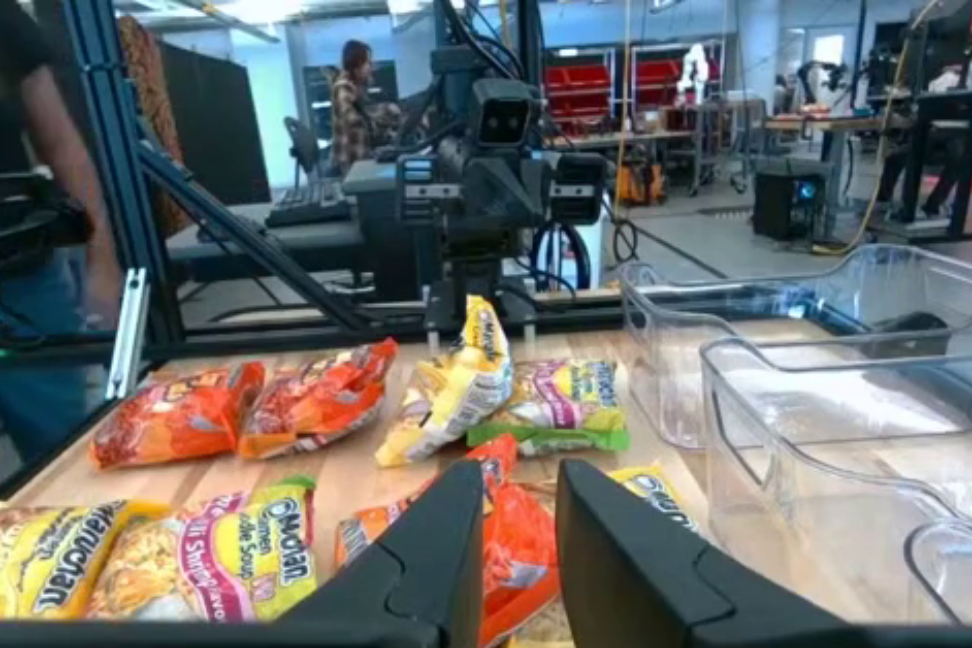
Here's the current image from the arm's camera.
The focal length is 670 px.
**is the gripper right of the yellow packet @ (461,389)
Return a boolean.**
true

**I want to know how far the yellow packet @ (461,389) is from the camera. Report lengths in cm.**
47.8

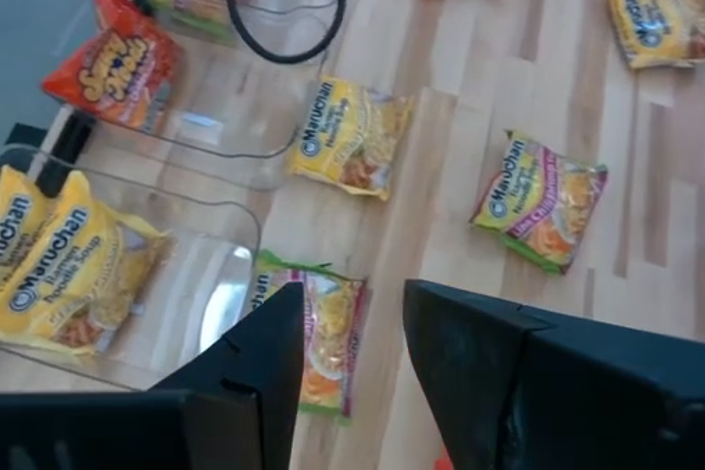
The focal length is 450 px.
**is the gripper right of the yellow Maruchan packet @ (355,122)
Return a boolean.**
false

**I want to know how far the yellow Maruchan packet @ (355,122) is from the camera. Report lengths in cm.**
49.1

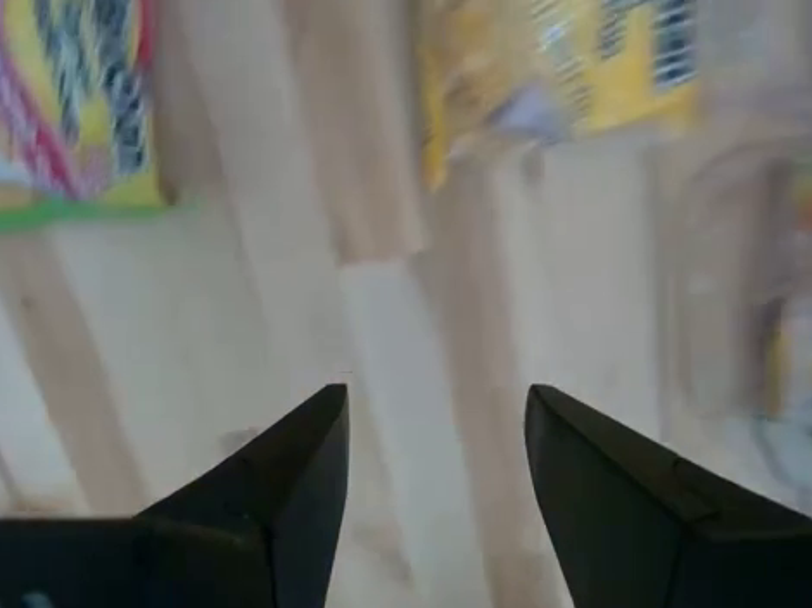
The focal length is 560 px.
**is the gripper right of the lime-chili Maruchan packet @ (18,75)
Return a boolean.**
true

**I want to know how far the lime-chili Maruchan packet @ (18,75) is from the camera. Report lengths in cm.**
21.6

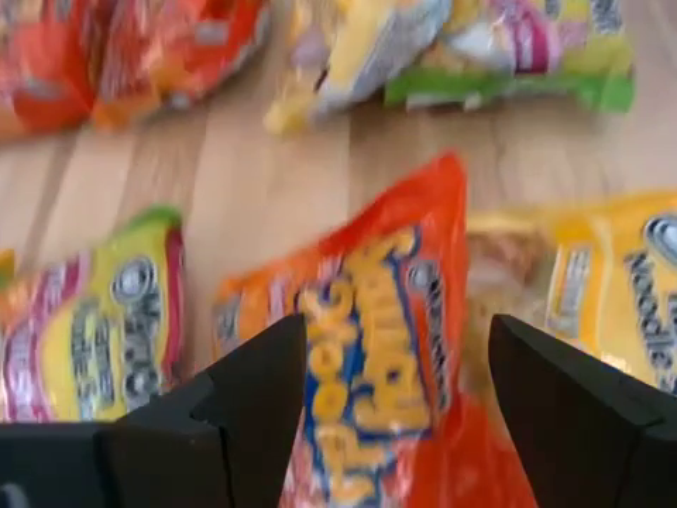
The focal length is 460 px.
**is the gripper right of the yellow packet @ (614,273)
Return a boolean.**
false

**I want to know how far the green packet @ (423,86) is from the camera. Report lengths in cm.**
23.9

